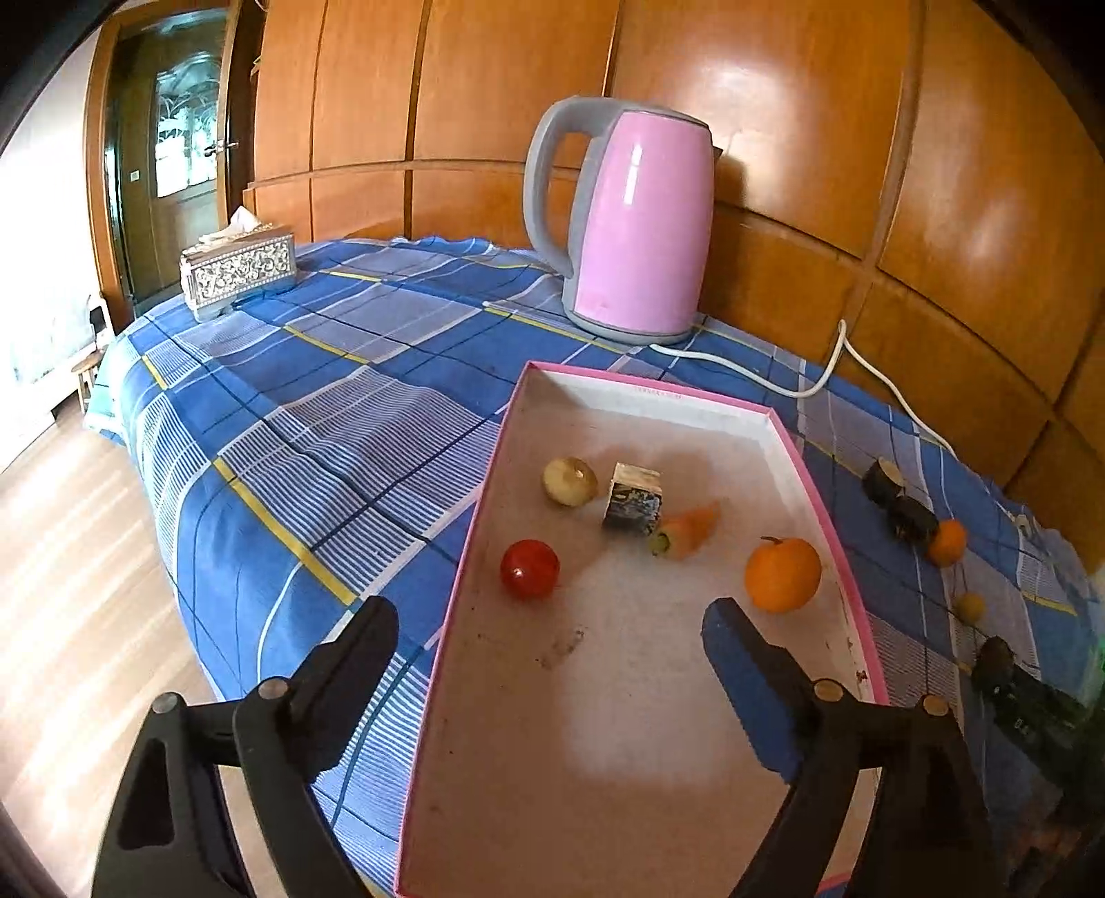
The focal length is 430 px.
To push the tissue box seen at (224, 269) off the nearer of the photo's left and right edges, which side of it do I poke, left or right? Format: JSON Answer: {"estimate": "right"}
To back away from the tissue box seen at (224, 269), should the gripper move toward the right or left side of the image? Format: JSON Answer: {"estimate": "right"}
